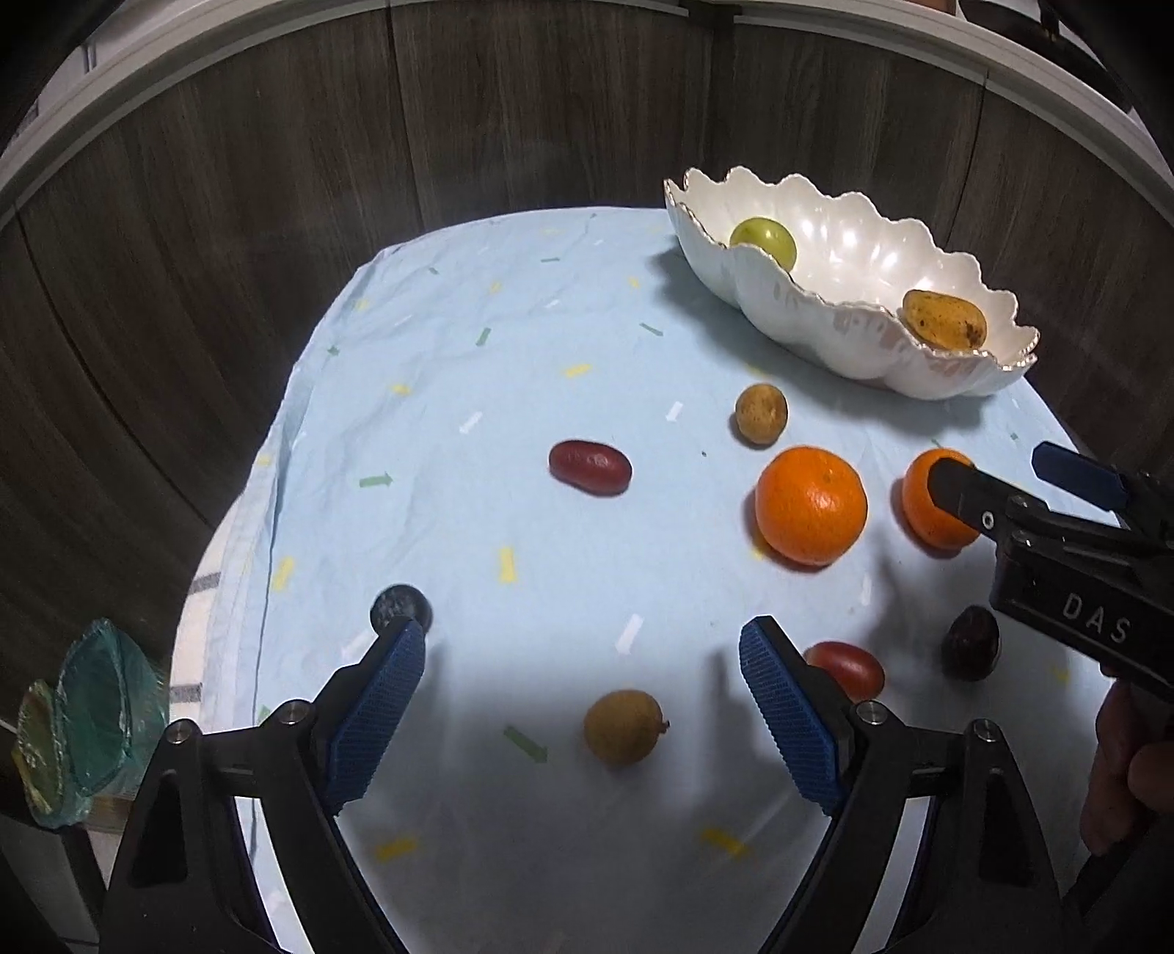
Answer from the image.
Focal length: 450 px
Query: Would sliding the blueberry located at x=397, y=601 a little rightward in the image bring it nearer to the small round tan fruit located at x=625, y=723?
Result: yes
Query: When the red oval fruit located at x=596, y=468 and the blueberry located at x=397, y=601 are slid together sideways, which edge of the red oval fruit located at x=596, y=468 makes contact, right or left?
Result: left
